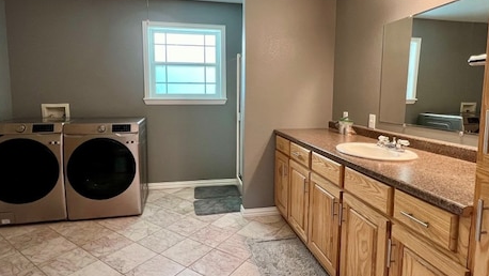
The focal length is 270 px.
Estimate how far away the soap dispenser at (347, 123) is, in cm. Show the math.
Edge pixels: (346, 111), (346, 134)
Real span ≈ 21.3 cm
Span in pixels = 134 - 111 = 23 px
Depth = focal length * real span / span in pixels = 270 * 21.3 / 23 = 250.0 cm
